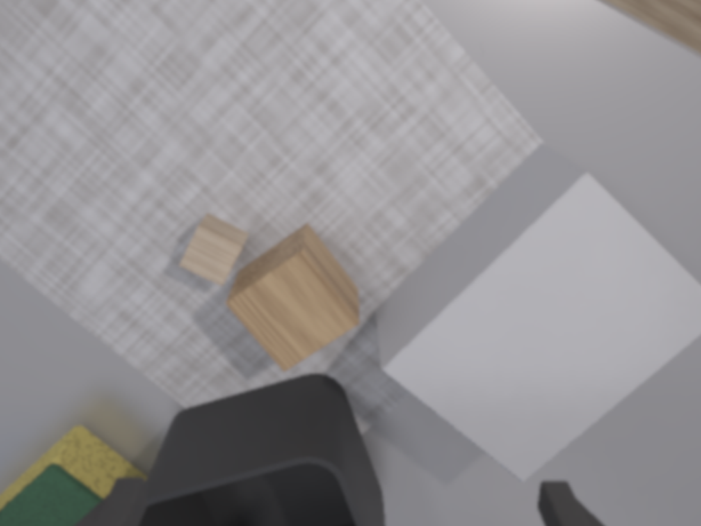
The camera is separated from the cube at <294, 297> by 29 cm.
Of the bin at <273, 509> and the block at <214, 249>, the lower depth value goes to the block.
Of the sponge at <31, 521> and the box at <539, 315>, the more remote from the camera is the sponge.
Along the camera's viewing axis, point <609, 414> is 36 cm out.
